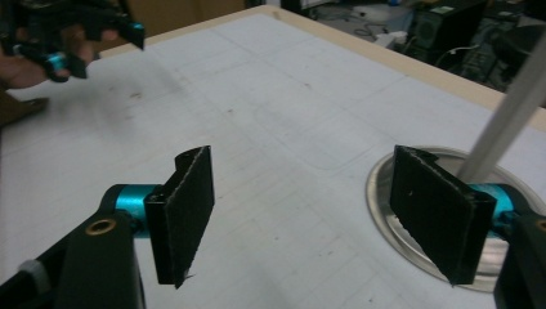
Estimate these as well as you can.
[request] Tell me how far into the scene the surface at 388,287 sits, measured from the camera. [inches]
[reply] 7.8 inches
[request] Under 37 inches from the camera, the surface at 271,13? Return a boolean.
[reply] True
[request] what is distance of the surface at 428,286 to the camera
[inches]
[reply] 7.7 inches
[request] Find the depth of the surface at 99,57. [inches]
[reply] 20.8 inches
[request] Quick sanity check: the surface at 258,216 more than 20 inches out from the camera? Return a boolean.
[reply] False
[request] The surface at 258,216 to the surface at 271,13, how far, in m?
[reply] 0.593 metres
